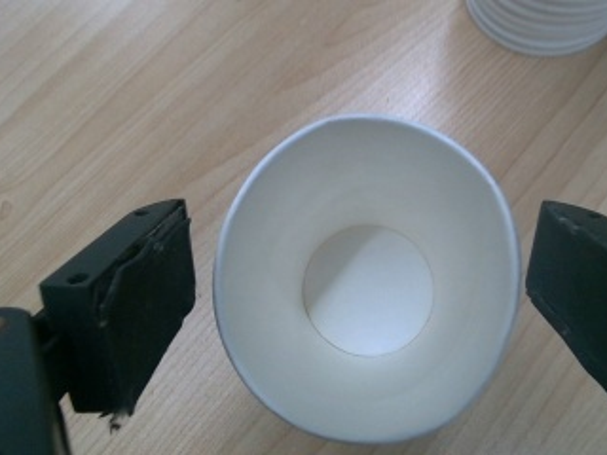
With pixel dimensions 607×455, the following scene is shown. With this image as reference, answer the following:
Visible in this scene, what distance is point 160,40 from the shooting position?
0.217 metres

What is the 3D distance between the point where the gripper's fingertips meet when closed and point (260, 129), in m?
0.105

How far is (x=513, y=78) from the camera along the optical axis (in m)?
0.178

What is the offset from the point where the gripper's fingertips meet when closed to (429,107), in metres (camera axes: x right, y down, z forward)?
(0.039, -0.057, 0.072)

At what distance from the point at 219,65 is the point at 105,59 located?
0.203ft

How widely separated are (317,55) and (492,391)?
167 millimetres

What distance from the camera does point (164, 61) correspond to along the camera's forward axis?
213mm

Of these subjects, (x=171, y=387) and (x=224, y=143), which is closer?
(x=171, y=387)

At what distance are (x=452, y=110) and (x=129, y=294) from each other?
0.157 meters

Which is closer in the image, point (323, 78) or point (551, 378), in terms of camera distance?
point (551, 378)

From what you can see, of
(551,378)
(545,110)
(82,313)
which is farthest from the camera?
(545,110)

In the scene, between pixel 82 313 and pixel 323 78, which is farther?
pixel 323 78

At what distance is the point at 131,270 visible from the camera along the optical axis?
0.248 ft

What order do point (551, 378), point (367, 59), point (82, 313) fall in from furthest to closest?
point (367, 59) > point (551, 378) > point (82, 313)

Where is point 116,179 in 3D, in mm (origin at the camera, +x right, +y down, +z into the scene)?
(-88, -23, 203)

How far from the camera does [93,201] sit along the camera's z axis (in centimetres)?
20.2

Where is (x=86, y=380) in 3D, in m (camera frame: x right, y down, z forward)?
(-0.036, 0.025, 0.071)

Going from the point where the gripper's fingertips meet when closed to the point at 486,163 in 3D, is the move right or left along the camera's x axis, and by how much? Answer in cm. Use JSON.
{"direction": "right", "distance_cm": 6.0}

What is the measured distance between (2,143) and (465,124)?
0.745 feet

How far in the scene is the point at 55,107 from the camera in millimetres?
218

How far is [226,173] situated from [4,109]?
12.8 cm

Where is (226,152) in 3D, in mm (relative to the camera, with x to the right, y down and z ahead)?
(-35, -35, 196)

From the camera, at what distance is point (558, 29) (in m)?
0.161

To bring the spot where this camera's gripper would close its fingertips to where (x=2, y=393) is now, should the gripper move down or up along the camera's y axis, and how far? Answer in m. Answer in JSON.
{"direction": "down", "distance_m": 0.019}

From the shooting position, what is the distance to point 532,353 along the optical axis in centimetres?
15.3

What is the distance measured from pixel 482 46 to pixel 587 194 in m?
0.082

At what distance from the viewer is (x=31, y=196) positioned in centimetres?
20.9
